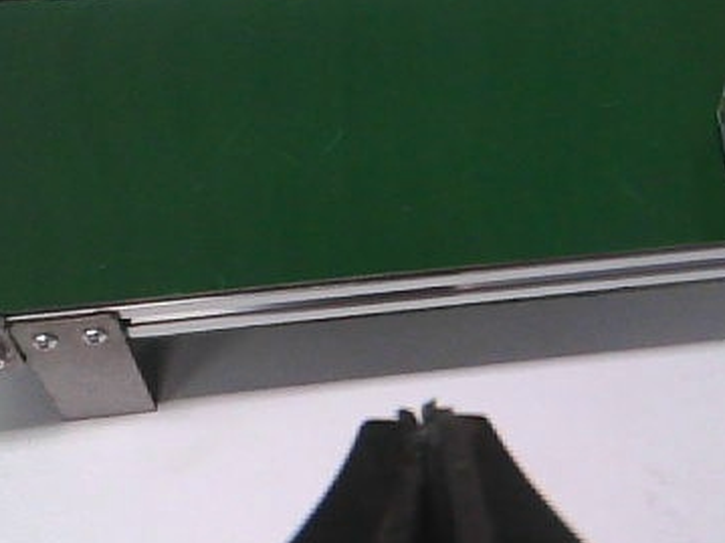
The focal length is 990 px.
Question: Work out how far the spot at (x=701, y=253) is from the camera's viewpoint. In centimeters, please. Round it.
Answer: 33 centimeters

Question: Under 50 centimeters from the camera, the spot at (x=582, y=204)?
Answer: yes

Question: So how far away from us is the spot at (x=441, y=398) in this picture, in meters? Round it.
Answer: 0.38 meters

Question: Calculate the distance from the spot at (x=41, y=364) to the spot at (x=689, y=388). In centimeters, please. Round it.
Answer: 24 centimeters

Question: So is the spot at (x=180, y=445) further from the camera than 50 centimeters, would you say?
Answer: no

